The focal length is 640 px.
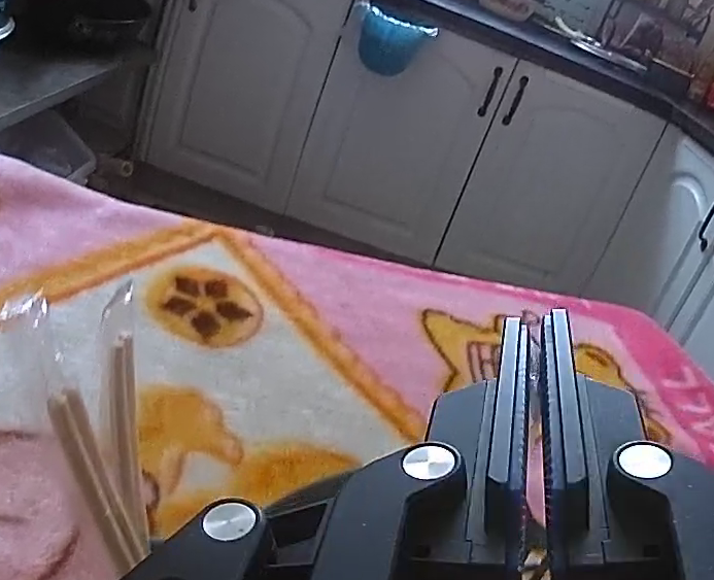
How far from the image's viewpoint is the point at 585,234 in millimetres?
1550

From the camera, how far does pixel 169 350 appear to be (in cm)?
41.9

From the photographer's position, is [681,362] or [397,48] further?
[397,48]

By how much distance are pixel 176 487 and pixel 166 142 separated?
1.396 meters

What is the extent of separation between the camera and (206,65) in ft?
4.818

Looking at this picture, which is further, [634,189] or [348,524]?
[634,189]

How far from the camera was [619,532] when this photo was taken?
2.88 inches

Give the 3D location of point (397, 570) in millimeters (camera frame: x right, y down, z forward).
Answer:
(3, 33, 69)

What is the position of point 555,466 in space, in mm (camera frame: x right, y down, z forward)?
(26, 25, 83)

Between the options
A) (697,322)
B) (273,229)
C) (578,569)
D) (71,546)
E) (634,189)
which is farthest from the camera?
(273,229)

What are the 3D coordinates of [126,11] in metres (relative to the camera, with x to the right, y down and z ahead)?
(-0.544, -0.575, 1.252)

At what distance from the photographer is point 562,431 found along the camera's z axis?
0.286 feet

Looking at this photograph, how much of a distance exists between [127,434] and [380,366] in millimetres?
332

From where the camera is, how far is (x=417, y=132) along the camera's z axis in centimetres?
147.8

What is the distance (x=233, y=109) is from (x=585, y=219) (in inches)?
36.68

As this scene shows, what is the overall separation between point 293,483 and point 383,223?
4.259 feet

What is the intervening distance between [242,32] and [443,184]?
619 millimetres

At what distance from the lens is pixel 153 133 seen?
157.1 centimetres

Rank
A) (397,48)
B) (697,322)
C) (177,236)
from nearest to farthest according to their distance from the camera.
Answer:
(177,236)
(697,322)
(397,48)

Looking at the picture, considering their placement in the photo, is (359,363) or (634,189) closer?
(359,363)

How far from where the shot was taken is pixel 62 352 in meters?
0.381

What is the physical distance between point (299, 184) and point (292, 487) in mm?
1300

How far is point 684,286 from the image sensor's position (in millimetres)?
1166
